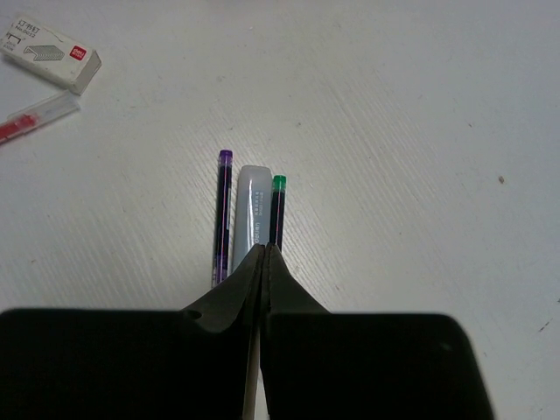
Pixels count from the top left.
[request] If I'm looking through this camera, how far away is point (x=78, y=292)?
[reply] It's 0.218 metres away.
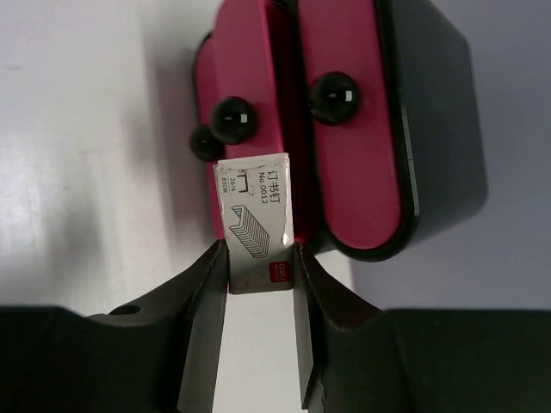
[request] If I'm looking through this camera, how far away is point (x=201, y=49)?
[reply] It's 0.293 metres away.
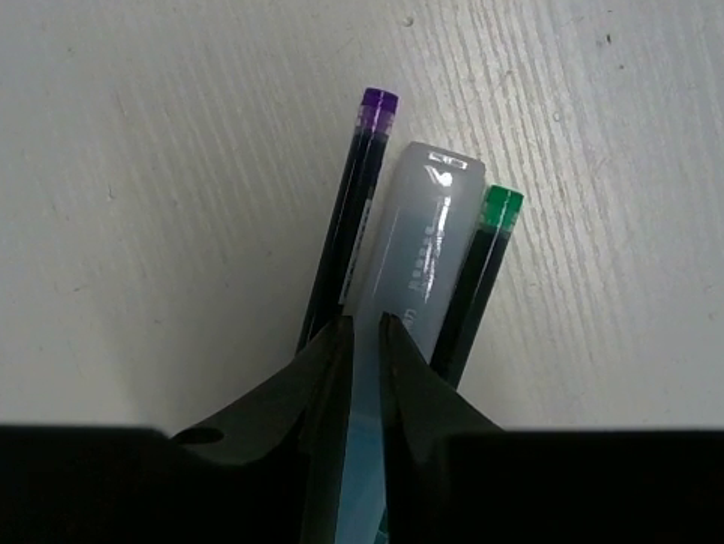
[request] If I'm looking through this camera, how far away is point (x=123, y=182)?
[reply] It's 0.169 metres away.
